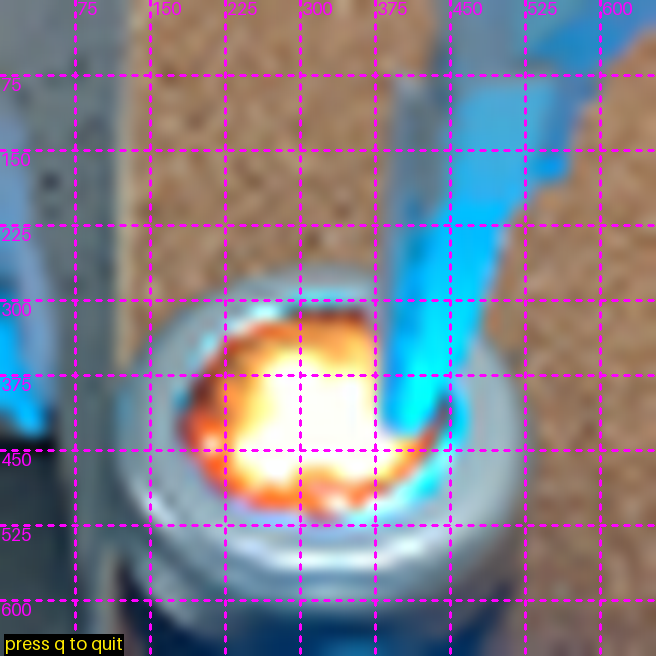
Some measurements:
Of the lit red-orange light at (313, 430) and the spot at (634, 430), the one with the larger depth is the spot at (634, 430).
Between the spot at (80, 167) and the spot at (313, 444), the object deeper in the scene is the spot at (80, 167).
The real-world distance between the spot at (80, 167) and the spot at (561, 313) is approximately 0.921 m.
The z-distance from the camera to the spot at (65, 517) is 1.808 m.
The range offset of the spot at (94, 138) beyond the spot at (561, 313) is 0.872 m.
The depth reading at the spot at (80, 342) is 1.269 m.
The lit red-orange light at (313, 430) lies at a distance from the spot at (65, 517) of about 1.620 m.
